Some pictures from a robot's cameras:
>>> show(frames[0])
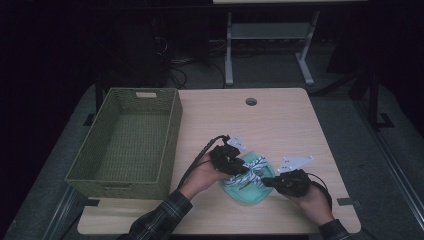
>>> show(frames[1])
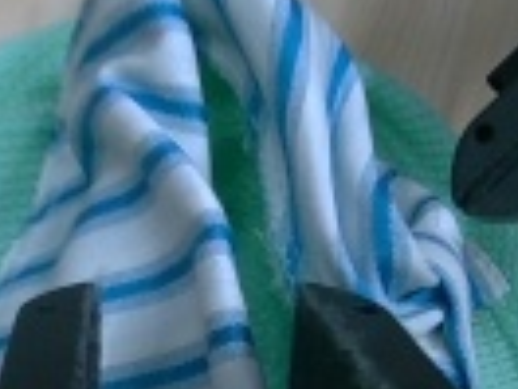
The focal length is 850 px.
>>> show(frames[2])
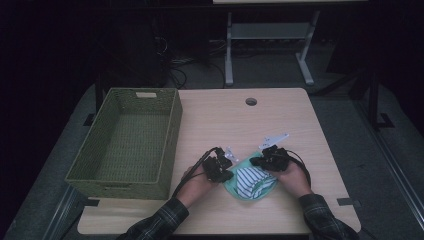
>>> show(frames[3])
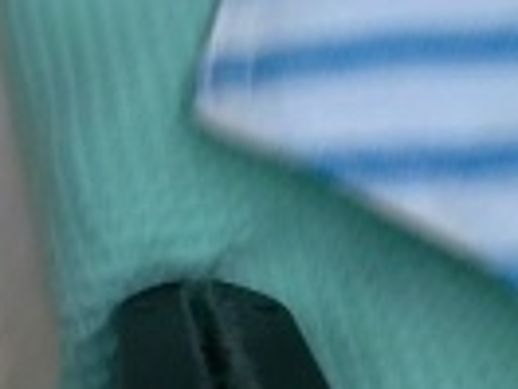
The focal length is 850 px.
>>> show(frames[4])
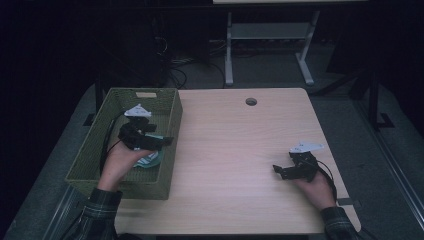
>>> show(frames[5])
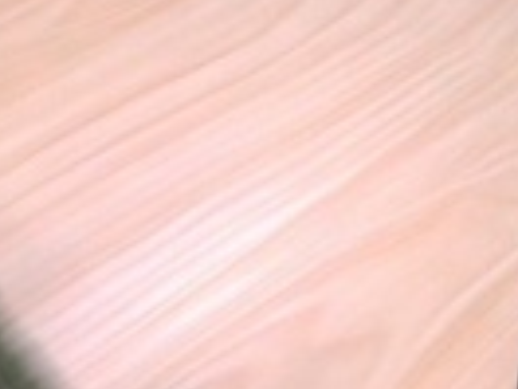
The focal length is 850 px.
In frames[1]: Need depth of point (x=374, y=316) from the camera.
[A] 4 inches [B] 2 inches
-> A
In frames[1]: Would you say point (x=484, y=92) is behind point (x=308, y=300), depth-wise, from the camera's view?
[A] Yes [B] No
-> A
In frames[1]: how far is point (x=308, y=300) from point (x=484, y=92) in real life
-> 5 inches
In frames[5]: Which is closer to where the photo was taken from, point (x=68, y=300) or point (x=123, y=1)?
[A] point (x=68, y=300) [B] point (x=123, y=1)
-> A
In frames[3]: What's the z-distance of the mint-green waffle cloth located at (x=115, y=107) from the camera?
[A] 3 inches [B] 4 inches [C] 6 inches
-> B
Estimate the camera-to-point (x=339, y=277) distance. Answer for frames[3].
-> 4 inches
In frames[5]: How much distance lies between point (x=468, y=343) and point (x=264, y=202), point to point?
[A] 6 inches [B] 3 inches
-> B
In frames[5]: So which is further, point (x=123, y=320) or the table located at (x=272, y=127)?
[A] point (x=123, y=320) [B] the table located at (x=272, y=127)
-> B
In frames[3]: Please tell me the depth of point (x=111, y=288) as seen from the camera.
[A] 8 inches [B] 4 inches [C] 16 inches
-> B
